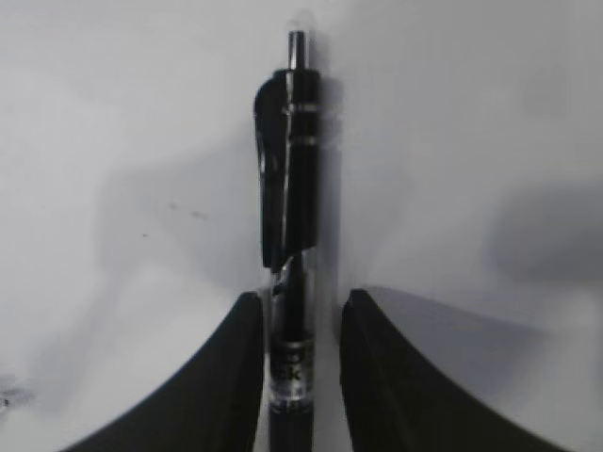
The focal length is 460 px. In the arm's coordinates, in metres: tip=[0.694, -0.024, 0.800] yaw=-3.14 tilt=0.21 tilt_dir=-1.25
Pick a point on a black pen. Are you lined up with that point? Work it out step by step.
Black pen: pixel (285, 107)
Where the gripper would land: (298, 304)
Error right in the image ≈ -0.003 m
Error up in the image ≈ 0.051 m
Image right, in the arm's axes = (cos(yaw), sin(yaw)) = (cos(-3.14), sin(-3.14)) = (-1.000, -0.002)
Image up, in the arm's axes = (-sin(yaw), cos(yaw)) = (0.002, -1.000)
Move = error right * image right + error up * image up = -0.003 * (-1.000, -0.002) + 0.051 * (0.002, -1.000) = (0.003, -0.051) m
Goal = tip + move = (0.694, -0.024) + (0.003, -0.051) = (0.697, -0.075) m
Distance to move = sqrt(0.003^2 + (-0.051)^2) = 0.051 m
Lined up (within 0.02 m)? 0.051 >= 0.02, so no
